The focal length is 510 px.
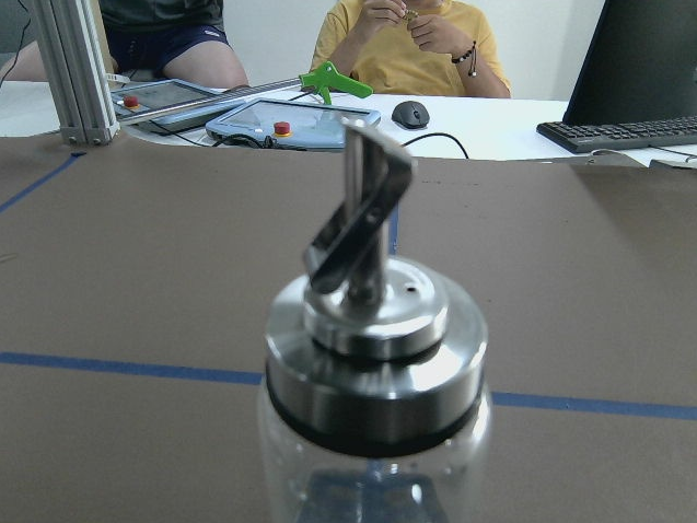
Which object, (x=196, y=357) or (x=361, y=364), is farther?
(x=196, y=357)

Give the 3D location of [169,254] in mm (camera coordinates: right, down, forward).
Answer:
(-159, -6, 449)

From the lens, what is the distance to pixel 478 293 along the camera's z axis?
40.4 cm

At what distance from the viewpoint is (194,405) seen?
30.5 cm

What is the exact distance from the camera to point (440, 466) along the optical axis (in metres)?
0.11

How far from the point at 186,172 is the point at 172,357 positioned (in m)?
0.32

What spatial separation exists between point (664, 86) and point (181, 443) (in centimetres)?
71.5

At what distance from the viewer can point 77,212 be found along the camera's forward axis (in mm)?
511

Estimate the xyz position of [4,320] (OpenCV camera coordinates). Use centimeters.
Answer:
(-25.1, 4.3, 36.9)

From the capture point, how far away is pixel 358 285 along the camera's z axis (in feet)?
0.36

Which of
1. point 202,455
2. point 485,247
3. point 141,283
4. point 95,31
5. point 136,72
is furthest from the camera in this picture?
point 136,72

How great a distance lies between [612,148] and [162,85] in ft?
3.32

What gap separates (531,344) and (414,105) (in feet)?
2.74

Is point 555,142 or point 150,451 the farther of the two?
point 555,142

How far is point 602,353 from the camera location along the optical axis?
13.67 inches

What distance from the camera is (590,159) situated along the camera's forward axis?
0.75 metres

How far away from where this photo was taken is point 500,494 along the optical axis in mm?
259

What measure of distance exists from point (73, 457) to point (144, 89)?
3.610ft

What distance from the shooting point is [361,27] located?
1.24 meters

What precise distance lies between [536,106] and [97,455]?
1.20 m

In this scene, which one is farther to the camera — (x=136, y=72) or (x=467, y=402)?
(x=136, y=72)

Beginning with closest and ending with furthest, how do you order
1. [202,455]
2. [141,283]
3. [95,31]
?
[202,455] < [141,283] < [95,31]

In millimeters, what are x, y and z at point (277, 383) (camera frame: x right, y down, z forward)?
(-16, 27, 113)
